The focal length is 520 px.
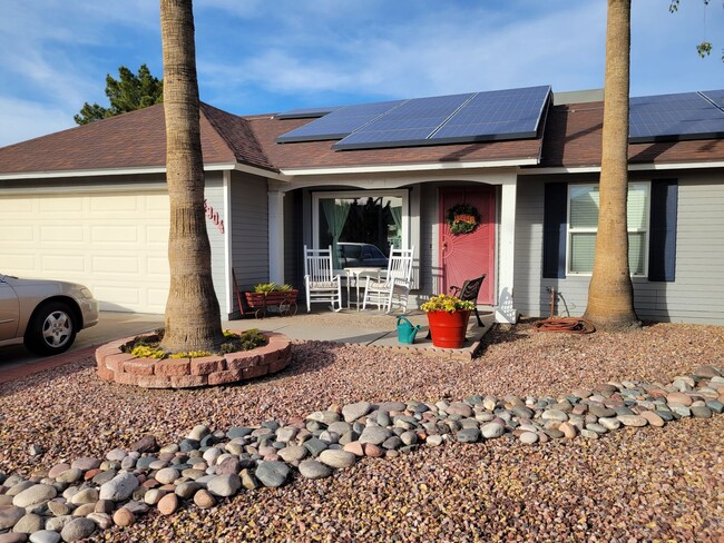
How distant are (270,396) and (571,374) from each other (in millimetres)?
2926

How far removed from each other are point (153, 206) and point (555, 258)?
6696mm

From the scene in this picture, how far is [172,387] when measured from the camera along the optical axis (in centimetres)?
445

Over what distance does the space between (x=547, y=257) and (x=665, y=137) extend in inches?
101

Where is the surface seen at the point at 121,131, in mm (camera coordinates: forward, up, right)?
(10047, 2717, -4665)

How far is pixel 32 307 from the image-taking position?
5.61 m

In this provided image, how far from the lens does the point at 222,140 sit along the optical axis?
28.1 ft

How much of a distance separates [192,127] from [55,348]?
313cm

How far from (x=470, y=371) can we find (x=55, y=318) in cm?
468

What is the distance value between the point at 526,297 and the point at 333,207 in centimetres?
395

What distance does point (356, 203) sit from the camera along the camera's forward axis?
9883 mm

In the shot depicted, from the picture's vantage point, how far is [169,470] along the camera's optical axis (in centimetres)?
303

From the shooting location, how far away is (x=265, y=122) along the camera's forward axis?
11.6 m

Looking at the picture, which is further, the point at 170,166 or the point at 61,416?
the point at 170,166

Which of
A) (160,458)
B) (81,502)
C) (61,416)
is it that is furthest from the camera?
(61,416)

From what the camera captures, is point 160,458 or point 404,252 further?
point 404,252

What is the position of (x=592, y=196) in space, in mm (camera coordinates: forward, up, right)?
(8344, 1214, 3713)

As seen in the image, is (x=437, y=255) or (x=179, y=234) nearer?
(x=179, y=234)

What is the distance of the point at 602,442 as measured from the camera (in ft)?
11.5

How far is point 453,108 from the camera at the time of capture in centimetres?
1034

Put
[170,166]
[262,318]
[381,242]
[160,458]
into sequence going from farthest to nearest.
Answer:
[381,242] > [262,318] > [170,166] > [160,458]

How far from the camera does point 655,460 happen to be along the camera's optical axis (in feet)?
10.4

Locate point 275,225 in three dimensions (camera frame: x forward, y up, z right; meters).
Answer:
(9.05, 0.81, -1.51)
